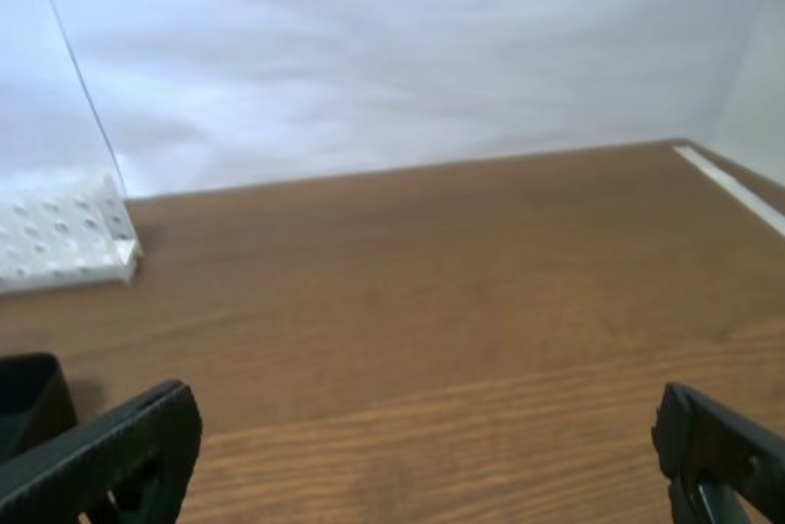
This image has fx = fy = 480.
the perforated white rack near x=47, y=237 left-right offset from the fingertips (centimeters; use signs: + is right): -32.3
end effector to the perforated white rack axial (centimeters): 28.2
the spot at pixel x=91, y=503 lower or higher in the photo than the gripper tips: lower
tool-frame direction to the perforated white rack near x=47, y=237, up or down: down
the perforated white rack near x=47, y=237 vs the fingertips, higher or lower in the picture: higher
